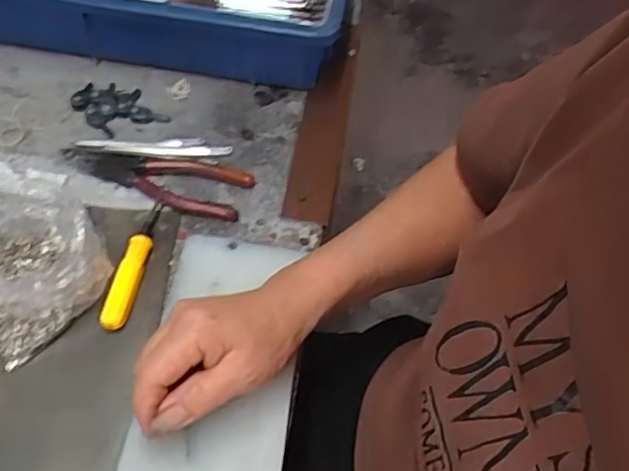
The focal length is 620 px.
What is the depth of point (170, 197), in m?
0.501
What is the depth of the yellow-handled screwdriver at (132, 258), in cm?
45.3
